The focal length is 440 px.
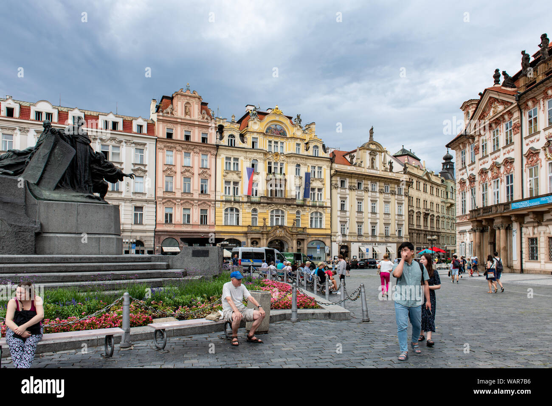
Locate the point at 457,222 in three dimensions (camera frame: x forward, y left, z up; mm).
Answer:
(41469, -17345, -1842)

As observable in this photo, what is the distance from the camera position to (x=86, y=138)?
13438 millimetres

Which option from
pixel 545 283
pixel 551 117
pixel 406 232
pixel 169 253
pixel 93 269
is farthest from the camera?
pixel 406 232

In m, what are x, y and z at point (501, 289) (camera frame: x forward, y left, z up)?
(19.42, -10.06, -3.86)

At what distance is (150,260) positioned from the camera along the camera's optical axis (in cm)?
1317

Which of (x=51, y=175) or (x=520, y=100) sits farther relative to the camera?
(x=520, y=100)

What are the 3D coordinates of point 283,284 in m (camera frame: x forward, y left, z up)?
(14.55, -0.26, -2.73)

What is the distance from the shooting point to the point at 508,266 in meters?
32.1

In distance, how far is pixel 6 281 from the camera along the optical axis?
28.8 feet

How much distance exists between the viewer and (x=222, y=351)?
22.6 ft

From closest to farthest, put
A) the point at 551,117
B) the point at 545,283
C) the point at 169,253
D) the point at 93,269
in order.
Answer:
1. the point at 93,269
2. the point at 545,283
3. the point at 551,117
4. the point at 169,253

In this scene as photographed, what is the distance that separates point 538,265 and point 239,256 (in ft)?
69.9

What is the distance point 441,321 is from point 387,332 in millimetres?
2192

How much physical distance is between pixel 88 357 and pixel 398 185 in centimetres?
5802

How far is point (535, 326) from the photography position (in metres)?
9.62

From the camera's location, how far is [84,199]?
12.3m

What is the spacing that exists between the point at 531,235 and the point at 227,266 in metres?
22.6

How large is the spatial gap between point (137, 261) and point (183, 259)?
163cm

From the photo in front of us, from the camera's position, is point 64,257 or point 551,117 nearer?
point 64,257

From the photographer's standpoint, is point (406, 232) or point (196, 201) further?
point (406, 232)

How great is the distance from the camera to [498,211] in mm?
32281

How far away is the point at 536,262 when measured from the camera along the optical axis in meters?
29.3
